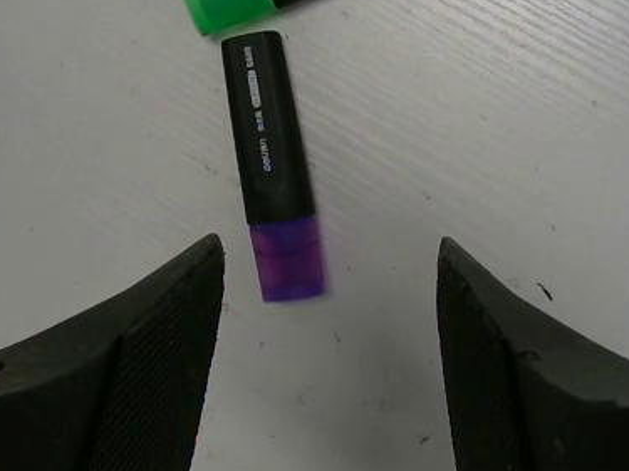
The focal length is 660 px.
**Question:** How far is the purple-and-black highlighter in front of your fingers, counting only the direction they point? Round it. Reply in plain English.
**Answer:** Something like 3 inches.

**Question:** Is the purple-and-black highlighter right of the gripper or left of it? Reply in plain English.
**Answer:** Pretty sure it's left.

